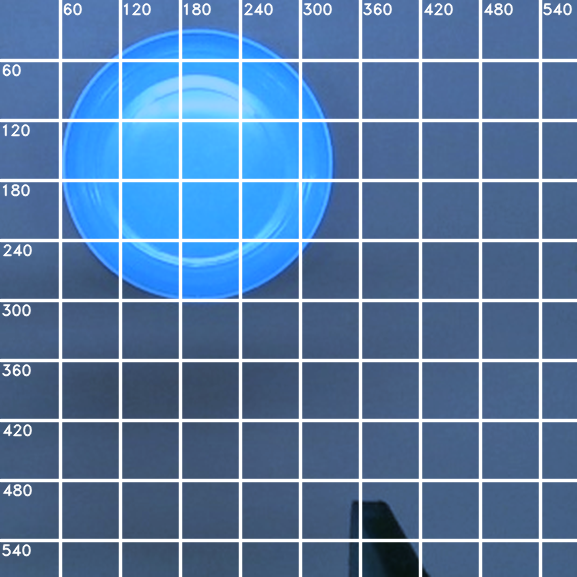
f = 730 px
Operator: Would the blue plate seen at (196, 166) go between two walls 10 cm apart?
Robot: No
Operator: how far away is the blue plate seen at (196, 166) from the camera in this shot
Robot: 54.5 cm
